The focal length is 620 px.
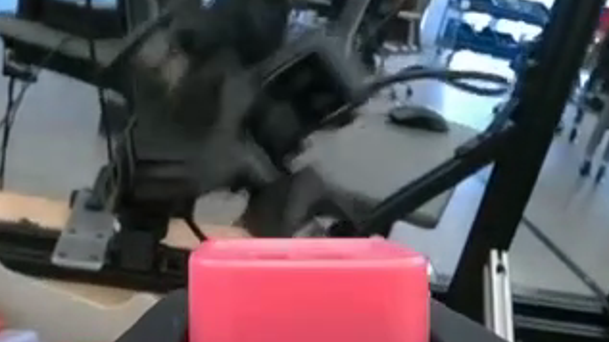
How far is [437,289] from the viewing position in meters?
0.75

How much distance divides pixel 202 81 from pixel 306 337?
10.52 inches

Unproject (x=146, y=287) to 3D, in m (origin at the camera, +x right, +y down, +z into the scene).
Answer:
(-0.163, 0.119, 0.621)

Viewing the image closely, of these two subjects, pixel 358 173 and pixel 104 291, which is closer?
pixel 104 291

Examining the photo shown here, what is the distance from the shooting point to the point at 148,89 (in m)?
0.33

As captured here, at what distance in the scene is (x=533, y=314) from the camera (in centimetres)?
76.7

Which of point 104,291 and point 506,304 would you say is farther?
point 506,304

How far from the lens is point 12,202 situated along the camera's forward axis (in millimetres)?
728

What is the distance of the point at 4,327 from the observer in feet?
1.62

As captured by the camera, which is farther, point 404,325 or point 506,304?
point 506,304

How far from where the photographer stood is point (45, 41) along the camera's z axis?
98.8 centimetres

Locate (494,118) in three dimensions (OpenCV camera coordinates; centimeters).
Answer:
(19.0, -5.2, 65.8)

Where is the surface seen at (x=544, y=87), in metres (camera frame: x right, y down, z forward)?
(0.225, -0.078, 0.622)

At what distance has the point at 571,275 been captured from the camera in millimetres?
2945

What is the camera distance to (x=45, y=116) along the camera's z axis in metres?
3.38

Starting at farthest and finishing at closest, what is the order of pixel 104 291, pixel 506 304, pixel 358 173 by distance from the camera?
pixel 358 173 → pixel 506 304 → pixel 104 291

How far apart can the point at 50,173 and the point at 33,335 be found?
2445mm

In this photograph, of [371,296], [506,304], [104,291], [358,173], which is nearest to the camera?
[371,296]

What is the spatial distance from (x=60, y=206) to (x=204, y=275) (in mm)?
733

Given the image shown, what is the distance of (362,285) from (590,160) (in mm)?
5433

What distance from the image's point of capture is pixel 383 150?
107.5 cm

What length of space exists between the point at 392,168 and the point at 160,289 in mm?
494

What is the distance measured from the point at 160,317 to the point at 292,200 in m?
0.30
